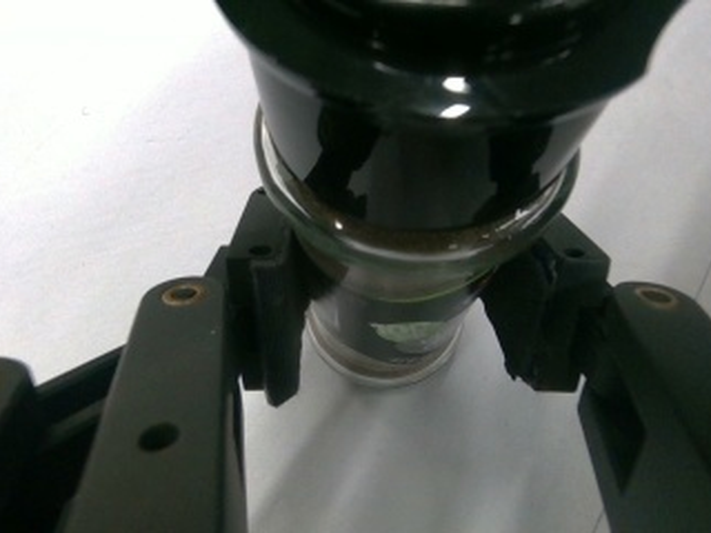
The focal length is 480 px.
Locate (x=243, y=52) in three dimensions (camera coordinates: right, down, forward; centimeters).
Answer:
(-4.2, -7.9, 17.9)

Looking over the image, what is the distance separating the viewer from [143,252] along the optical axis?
143 mm

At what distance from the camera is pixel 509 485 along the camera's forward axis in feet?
0.377

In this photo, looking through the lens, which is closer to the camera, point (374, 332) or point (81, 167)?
point (374, 332)

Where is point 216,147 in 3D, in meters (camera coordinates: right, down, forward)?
(-0.046, -0.039, 0.160)

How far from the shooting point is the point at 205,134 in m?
0.162

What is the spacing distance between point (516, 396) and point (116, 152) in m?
0.144

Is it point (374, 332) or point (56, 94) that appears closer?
point (374, 332)

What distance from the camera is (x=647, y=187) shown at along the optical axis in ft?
0.496

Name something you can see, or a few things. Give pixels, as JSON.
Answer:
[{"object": "dark glass bottle", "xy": [414, 167]}]

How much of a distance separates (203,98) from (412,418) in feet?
0.417

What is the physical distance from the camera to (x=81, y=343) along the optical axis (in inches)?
5.18

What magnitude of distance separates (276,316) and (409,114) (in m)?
0.040

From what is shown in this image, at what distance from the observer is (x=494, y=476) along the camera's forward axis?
0.116 m

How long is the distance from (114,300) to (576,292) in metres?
0.122

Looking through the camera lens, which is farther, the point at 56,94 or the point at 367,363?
the point at 56,94

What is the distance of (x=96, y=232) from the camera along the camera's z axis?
146 mm

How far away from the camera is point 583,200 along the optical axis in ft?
0.490
